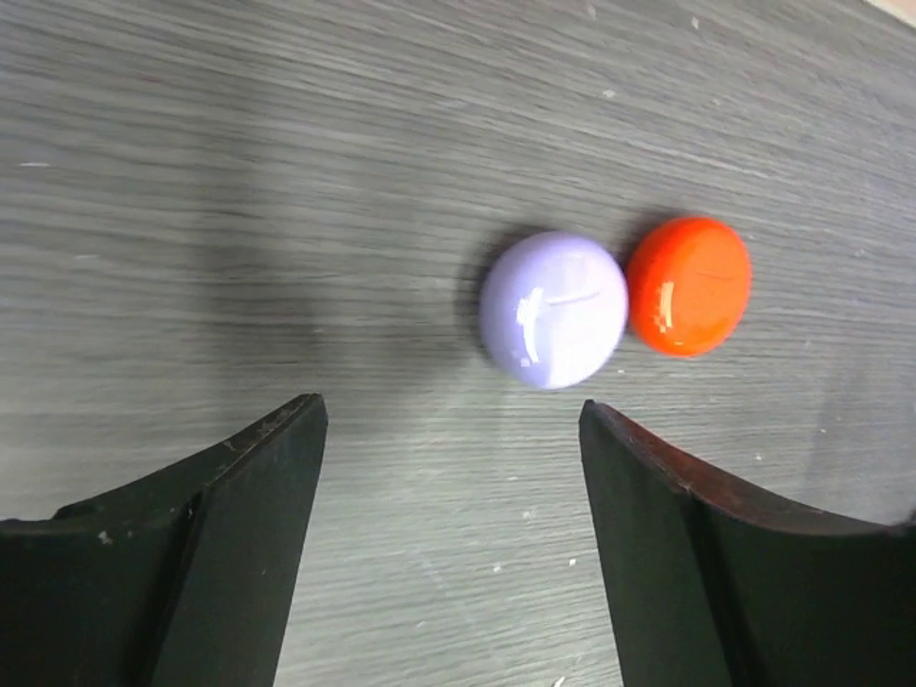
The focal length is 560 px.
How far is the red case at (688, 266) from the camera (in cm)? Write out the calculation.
Actual size ≈ 4.7 cm
Endpoints: (685, 218), (694, 355)
Apparent size = √((694 - 685)² + (355 - 218)²) = 137 px
Distance from the camera = focal length × actual size / apparent size = 560 × 4.7 / 137 = 19.2 cm
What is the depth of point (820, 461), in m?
0.276
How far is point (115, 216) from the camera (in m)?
0.132
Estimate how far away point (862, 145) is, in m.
0.237
